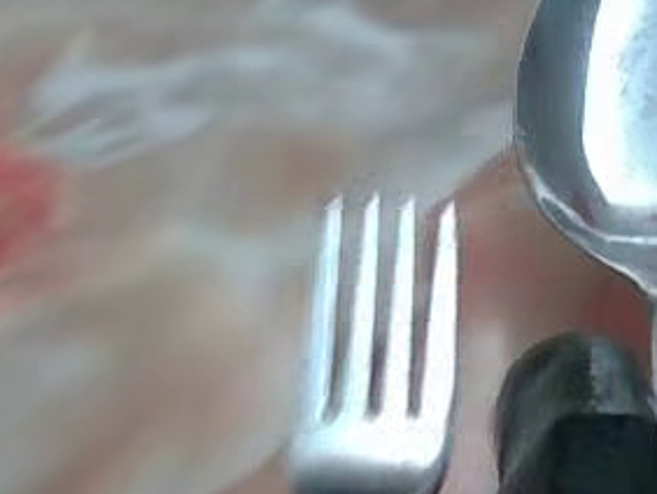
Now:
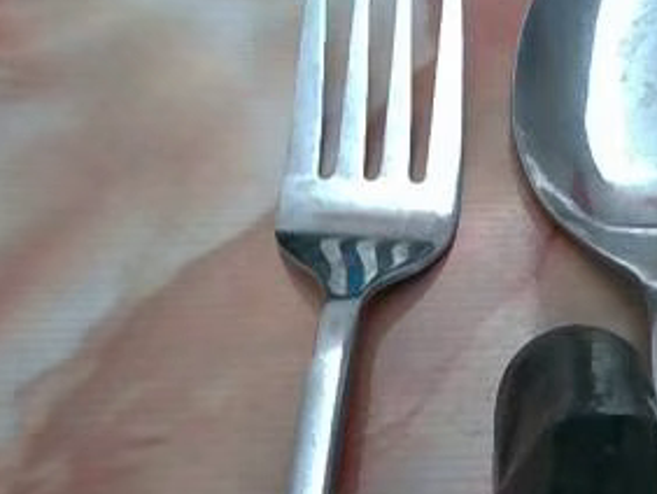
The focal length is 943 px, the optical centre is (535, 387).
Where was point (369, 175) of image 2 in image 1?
[372, 411]
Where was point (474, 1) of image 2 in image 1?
[465, 246]
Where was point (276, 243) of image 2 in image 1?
[288, 480]
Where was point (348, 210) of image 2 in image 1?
[351, 455]
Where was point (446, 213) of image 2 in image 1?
[435, 455]
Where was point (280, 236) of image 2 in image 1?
[293, 475]
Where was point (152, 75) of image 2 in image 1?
[179, 318]
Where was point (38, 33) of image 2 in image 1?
[78, 276]
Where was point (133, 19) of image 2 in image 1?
[163, 263]
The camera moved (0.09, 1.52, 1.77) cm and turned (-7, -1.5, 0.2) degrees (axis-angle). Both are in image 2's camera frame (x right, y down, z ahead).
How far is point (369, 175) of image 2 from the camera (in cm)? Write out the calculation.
Match in image 1: (372, 411)
Lens distortion: small
Without the rotation = (372, 411) rotated by (7, 1.5, -0.2) degrees = (397, 296)
Disparity in y = 296 - 175 = 121 px
Pixels from centre = 296 - 387 = -91 px
Depth = (focal length · move down - pixels from centre · move ahead) / disparity = (943 · 1.52 - (-91) · 1.77) / 121 = (1433.36 - (-161.07)) / 121 = 1594.43 / 121 = 13.2 cm
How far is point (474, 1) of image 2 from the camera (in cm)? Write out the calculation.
Match in image 1: (465, 246)
Lens distortion: small
Without the rotation = (465, 246) rotated by (7, 1.5, -0.2) degrees = (488, 126)
Disparity in y = 126 - 1 = 125 px
Pixels from centre = 126 - 387 = -261 px
Depth = (focal length · move down - pixels from centre · move ahead) / disparity = (943 · 1.52 - (-261) · 1.77) / 125 = (1433.36 - (-461.97)) / 125 = 1895.33 / 125 = 15.2 cm
